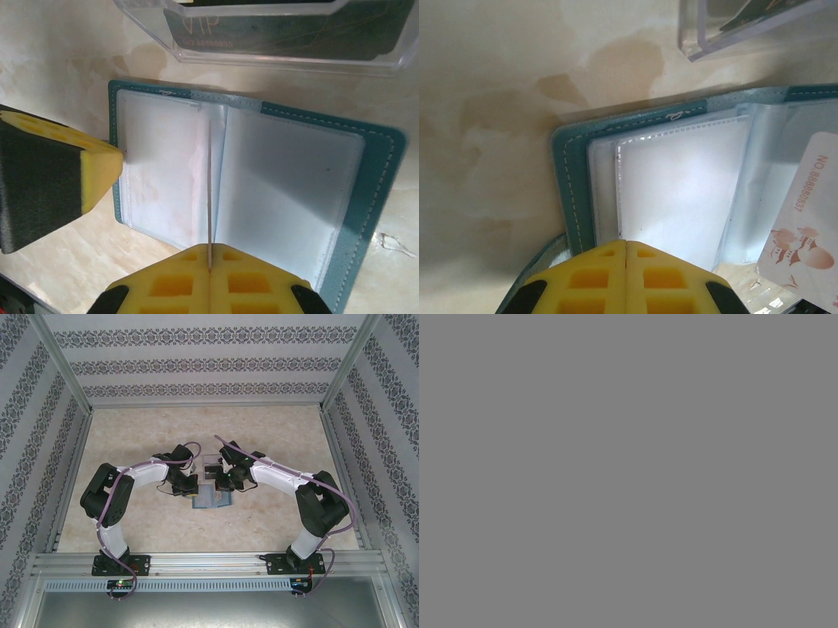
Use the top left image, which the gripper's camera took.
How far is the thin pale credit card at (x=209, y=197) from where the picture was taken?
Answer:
14.1 cm
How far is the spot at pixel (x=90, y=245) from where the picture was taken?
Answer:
22.7 cm
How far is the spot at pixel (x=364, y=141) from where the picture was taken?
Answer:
10.8 cm
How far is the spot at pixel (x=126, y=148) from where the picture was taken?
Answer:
16.3 cm
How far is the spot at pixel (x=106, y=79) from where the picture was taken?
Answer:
16.5 cm
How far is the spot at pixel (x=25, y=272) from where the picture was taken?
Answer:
30.4 cm
